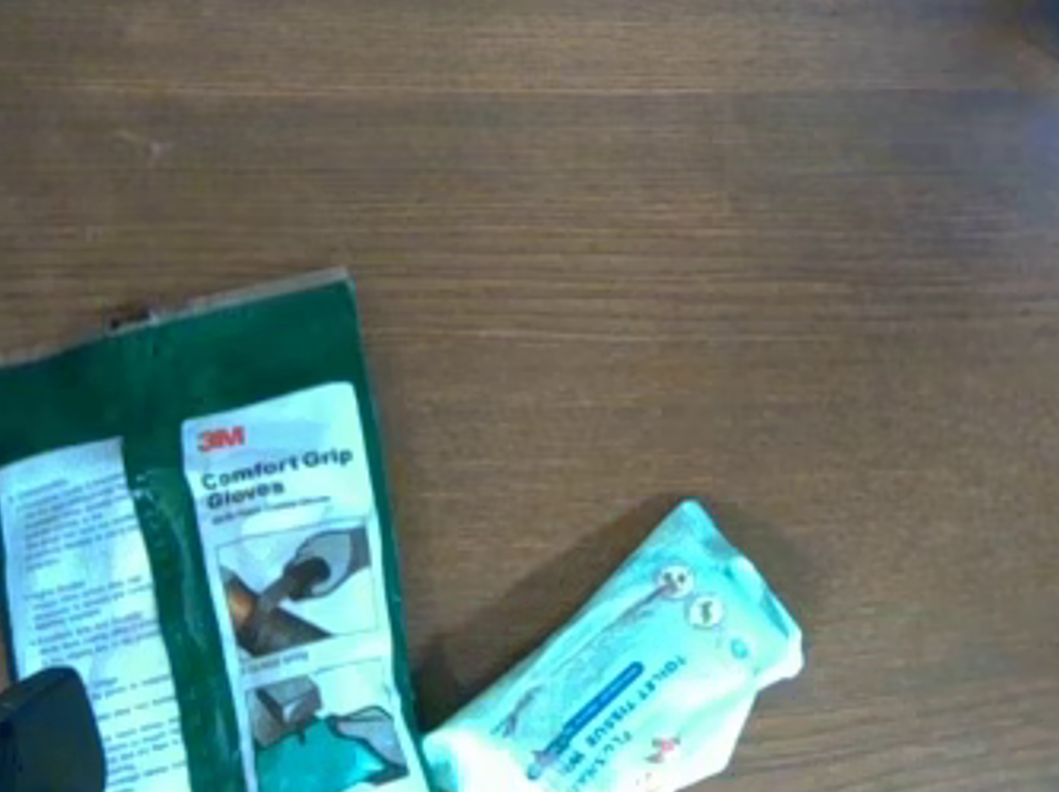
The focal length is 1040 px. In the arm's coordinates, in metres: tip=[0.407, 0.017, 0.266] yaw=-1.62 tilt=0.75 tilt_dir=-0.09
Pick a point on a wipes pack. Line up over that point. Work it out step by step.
Wipes pack: pixel (605, 723)
Where the gripper would land: (574, 682)
Error right in the picture ≈ 0.010 m
Error up in the picture ≈ -0.012 m
Picture right, in the arm's axes = (cos(yaw), sin(yaw)) = (cos(-1.62), sin(-1.62)) = (-0.049, -0.999)
Picture up, in the arm's axes = (-sin(yaw), cos(yaw)) = (0.999, -0.049)
Move = error right * picture right + error up * picture up = 0.010 * (-0.049, -0.999) + (-0.012) * (0.999, -0.049) = (-0.012, -0.009) m
New position = tip + move = (0.407, 0.017) + (-0.012, -0.009) = (0.395, 0.008) m
Length of the move = sqrt((-0.012)^2 + (-0.009)^2) = 0.015 m
Already lined up (within 0.02 m)? 0.015 < 0.02, so yes
